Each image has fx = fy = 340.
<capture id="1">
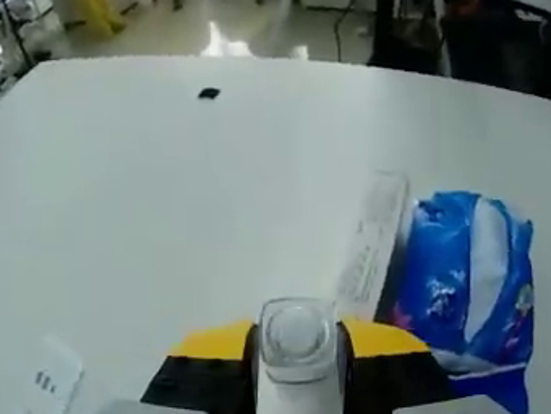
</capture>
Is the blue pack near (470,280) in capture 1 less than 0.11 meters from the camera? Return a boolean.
false
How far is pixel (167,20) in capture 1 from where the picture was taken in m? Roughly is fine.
about 2.6 meters
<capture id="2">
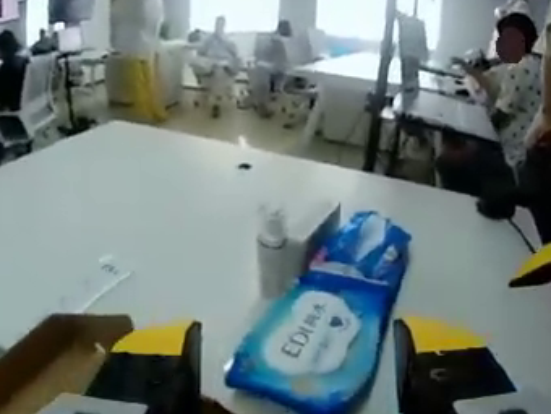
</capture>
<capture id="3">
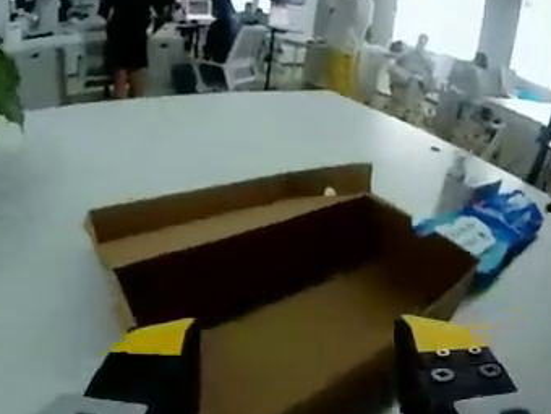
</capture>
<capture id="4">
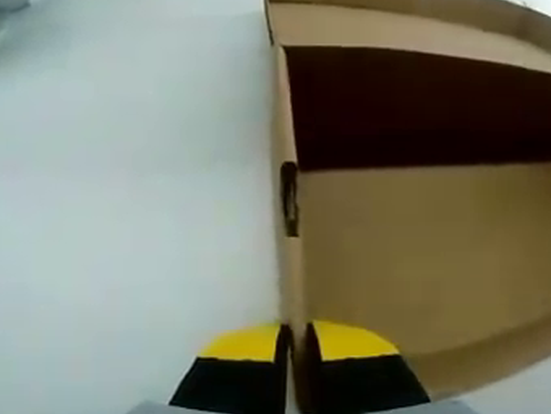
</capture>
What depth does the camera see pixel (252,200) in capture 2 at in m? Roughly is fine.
about 0.6 meters
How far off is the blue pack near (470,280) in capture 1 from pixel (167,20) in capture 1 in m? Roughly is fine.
about 3.2 meters
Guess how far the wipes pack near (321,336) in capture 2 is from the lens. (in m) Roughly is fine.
about 0.3 meters
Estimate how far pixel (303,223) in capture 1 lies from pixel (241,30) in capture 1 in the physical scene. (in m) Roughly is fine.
about 2.4 meters
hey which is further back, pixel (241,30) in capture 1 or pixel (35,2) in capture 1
pixel (35,2) in capture 1
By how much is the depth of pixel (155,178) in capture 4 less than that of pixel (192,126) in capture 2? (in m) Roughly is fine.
3.1 meters
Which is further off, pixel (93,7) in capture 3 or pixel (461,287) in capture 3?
pixel (93,7) in capture 3
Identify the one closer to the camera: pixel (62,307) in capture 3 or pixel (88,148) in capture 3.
pixel (62,307) in capture 3
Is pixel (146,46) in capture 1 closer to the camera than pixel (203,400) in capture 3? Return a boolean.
false
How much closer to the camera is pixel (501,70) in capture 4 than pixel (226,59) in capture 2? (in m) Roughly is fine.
3.5 meters
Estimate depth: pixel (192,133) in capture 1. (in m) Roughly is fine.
about 0.4 meters
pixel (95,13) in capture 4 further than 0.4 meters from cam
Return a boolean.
false
